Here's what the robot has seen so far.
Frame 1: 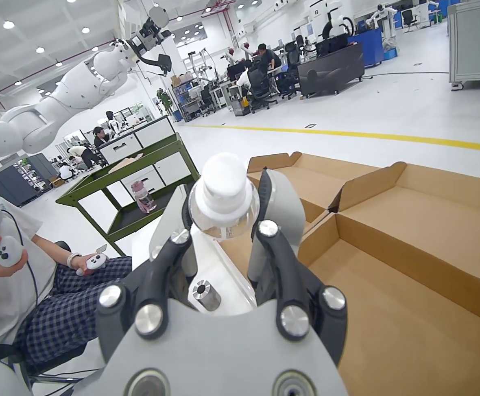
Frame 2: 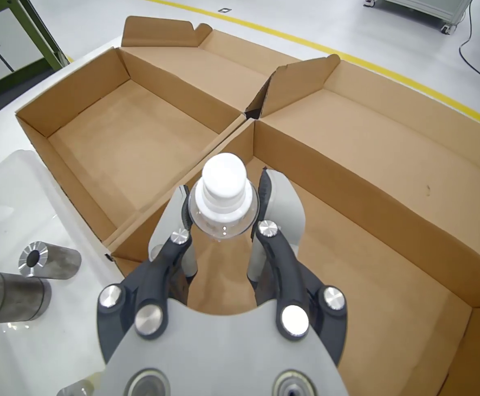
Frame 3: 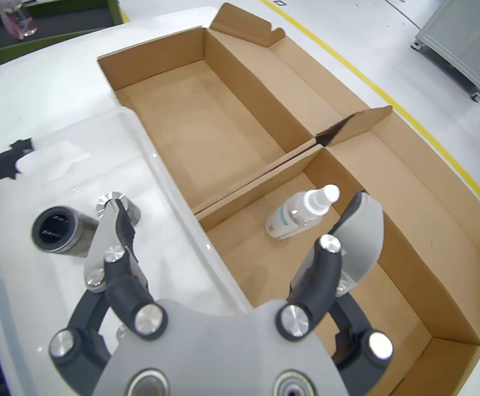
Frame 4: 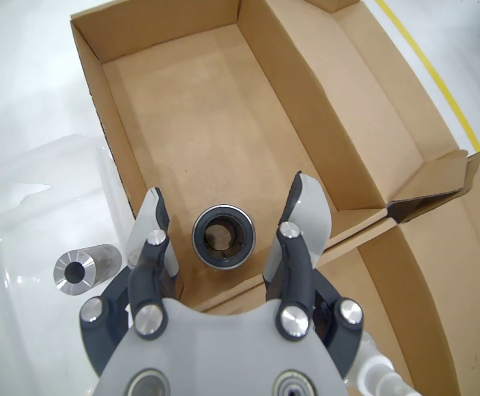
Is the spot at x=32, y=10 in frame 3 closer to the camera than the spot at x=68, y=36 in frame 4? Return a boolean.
False
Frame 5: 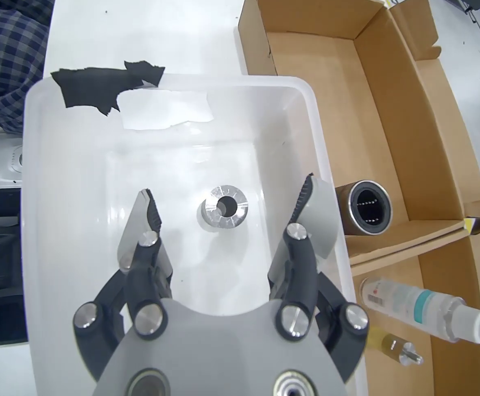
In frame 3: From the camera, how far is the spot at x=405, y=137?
~0.38m.
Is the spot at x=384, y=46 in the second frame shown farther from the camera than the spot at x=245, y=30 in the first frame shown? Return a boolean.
False
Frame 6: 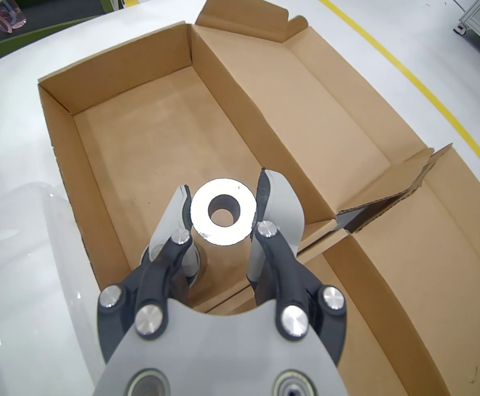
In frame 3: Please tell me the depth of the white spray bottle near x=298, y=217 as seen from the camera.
~0.20m.
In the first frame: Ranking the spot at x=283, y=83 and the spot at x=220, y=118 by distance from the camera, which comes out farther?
The spot at x=220, y=118.
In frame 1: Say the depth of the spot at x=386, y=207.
~0.37m.
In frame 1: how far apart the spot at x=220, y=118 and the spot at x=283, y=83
~1.85m.
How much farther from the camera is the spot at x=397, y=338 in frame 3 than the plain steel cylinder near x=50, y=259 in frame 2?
0.07m.
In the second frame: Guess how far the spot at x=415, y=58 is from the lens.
~1.43m.
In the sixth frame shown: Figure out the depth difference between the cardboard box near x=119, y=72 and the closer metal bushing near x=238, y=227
~0.13m.
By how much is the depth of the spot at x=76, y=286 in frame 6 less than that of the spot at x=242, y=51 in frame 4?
0.13m.
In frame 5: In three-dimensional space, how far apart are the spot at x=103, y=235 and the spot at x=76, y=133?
~0.10m.
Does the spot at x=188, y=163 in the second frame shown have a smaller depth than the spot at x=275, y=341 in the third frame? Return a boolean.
False
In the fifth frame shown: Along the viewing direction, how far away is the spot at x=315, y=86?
~0.27m.
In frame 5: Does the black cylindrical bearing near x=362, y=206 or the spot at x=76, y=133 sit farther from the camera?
The black cylindrical bearing near x=362, y=206.
